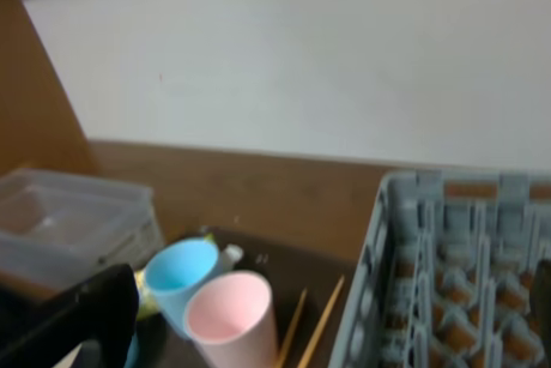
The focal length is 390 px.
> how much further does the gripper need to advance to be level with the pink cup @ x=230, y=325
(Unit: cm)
~19.6 cm
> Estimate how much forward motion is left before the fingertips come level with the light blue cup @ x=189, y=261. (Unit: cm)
~26.9 cm
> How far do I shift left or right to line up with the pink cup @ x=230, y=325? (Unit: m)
0.101 m left
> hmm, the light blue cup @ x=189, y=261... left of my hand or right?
left
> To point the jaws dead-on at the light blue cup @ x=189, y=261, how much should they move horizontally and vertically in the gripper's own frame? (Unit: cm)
16.2 cm left and 22.0 cm down
